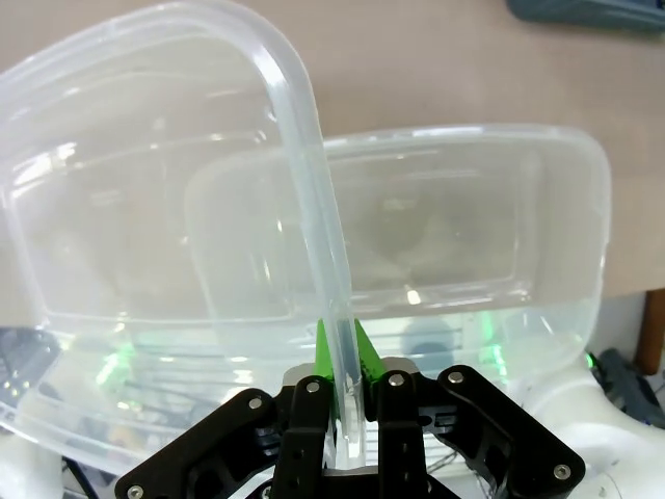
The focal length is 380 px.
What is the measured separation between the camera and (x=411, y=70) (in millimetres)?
300

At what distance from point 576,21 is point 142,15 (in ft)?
1.417

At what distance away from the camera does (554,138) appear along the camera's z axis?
0.994 feet

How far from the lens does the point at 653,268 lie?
1.088 feet

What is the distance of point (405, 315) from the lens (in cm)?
38.8

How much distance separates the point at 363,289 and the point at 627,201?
0.306 m

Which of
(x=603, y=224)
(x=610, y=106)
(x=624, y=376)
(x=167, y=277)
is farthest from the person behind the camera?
(x=624, y=376)

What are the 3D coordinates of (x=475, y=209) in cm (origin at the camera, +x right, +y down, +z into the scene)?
(13.5, -4.6, 33.9)

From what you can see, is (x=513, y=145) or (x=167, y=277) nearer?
(x=513, y=145)

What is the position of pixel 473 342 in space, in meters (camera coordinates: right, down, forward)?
(0.156, 0.094, 0.391)

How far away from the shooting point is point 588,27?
25.4 centimetres

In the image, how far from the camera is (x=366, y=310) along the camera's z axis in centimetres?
39.2

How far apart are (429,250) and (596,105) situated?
0.230 metres

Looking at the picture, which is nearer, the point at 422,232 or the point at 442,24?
the point at 442,24

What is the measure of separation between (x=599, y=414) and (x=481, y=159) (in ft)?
0.974

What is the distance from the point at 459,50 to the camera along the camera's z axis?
0.287 metres

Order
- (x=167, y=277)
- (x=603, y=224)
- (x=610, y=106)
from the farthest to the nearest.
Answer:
(x=167, y=277), (x=603, y=224), (x=610, y=106)

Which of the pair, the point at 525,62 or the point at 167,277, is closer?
the point at 525,62

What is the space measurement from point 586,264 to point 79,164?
58.6cm

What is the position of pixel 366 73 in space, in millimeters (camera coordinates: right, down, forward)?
(30, -163, 306)

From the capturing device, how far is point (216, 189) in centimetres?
35.4

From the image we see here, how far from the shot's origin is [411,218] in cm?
35.0

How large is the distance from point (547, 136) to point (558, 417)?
296mm
